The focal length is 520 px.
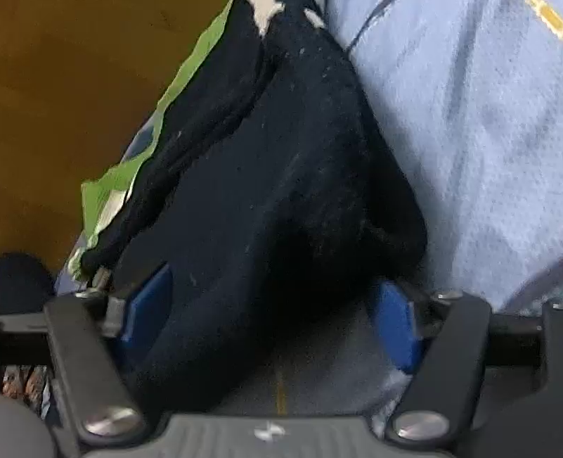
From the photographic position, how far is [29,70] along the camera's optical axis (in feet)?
1.52

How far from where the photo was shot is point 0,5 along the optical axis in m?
0.41

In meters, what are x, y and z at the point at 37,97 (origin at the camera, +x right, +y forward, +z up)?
(-0.252, 0.487, 0.130)

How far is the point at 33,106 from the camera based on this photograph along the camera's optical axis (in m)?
0.49

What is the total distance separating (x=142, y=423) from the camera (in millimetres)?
62

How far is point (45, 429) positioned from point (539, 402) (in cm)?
6.4

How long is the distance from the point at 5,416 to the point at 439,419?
0.182 ft

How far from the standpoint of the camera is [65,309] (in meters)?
0.10

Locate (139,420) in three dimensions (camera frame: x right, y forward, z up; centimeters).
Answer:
(-1.8, 6.3, -2.5)

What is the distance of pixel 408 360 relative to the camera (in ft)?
0.32

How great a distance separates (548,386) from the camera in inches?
2.57

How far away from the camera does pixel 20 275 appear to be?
629mm

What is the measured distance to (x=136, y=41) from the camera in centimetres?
46.3

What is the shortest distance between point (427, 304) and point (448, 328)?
0.01 meters

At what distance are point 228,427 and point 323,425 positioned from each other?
0.038ft

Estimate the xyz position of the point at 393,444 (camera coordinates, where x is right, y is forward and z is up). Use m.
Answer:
(0.013, 0.060, -0.027)

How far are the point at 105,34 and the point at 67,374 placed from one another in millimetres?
454
